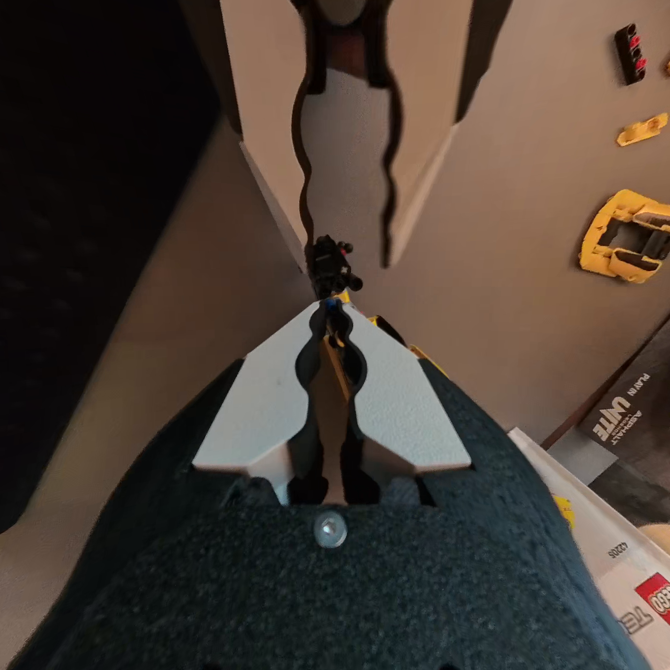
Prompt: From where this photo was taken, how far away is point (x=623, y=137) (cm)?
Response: 23.3

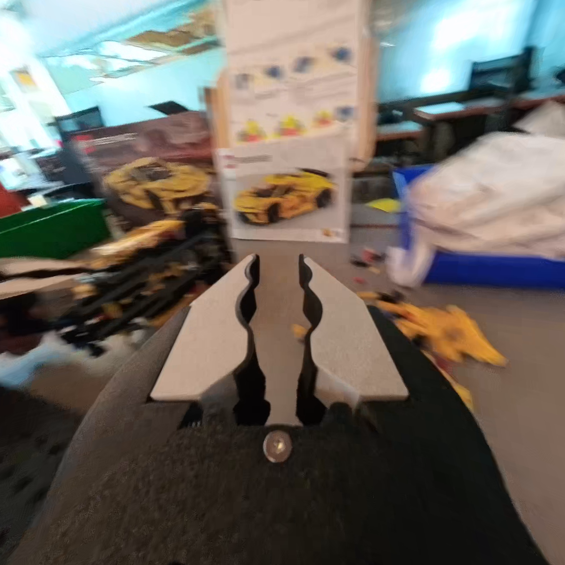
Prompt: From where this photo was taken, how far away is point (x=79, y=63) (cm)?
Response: 413.7

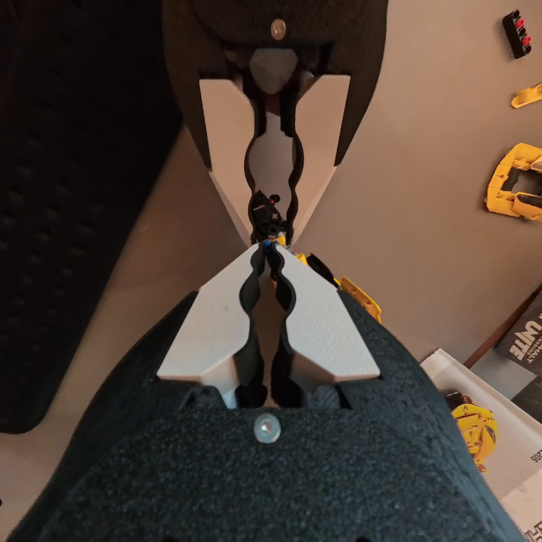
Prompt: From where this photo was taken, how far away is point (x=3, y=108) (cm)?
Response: 15.3

